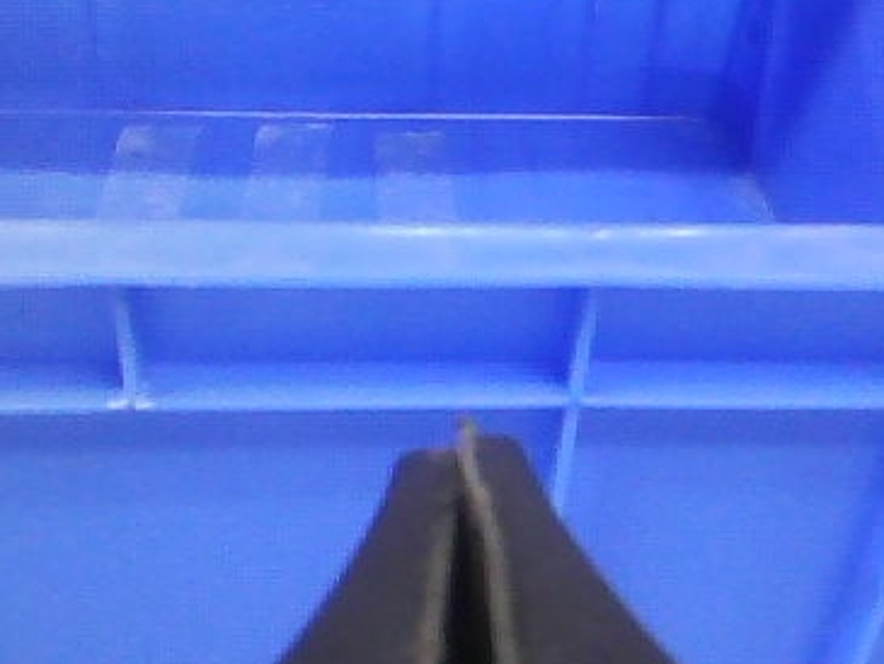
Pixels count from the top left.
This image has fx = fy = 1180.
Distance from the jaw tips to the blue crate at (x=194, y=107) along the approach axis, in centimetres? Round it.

37 cm

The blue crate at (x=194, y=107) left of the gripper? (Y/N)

Y

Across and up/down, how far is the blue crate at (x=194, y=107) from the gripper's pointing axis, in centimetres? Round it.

left: 10 cm, down: 6 cm

